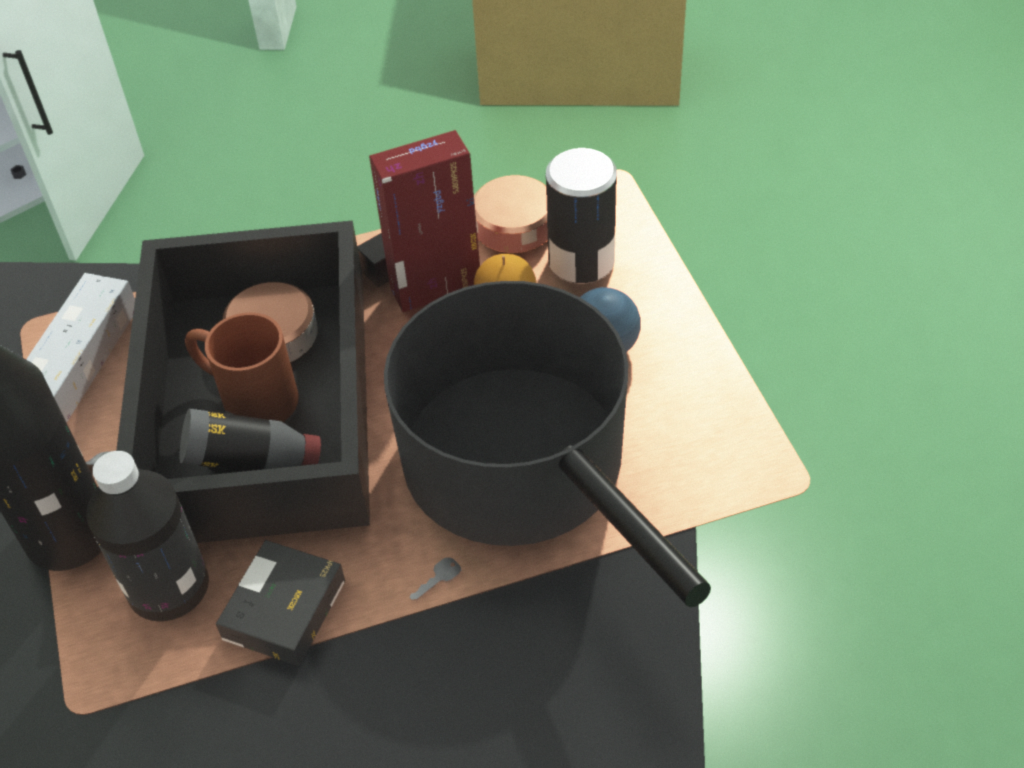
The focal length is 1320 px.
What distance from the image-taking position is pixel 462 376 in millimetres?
1216

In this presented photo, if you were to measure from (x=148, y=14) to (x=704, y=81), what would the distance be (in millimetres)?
1270

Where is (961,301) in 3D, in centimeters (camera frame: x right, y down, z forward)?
(79.4, -14.6, 233.9)

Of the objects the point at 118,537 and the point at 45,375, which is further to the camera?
the point at 45,375

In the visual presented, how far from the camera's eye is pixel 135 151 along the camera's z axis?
2.65 metres

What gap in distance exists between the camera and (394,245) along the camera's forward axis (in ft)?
3.99

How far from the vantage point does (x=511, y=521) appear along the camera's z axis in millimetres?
1077

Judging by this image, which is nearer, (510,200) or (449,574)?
(449,574)

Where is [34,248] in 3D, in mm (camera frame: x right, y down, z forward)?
(-913, -259, 2529)

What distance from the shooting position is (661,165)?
260.5 centimetres

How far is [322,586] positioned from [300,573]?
0.02 metres

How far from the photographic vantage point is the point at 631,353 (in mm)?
1238

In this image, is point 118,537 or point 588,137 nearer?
point 118,537

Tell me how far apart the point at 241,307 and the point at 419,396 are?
200 millimetres

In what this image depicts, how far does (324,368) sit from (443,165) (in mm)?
223

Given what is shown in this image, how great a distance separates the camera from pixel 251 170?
8.688 ft

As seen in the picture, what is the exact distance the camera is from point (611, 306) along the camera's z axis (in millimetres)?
1188

